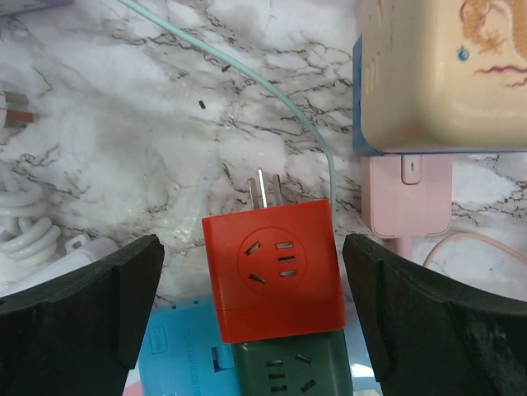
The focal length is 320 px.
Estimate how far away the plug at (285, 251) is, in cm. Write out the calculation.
Physical span ≈ 5.7 cm
Endpoints: (209, 263), (334, 244)
Apparent span = √((334 − 209)² + (263 − 244)²) = 126 px
Depth = focal length × physical span / apparent span = 320 × 5.7 / 126 = 14.5 cm
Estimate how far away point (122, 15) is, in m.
0.19
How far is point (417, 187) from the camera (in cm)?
17.2
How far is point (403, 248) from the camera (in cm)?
19.5
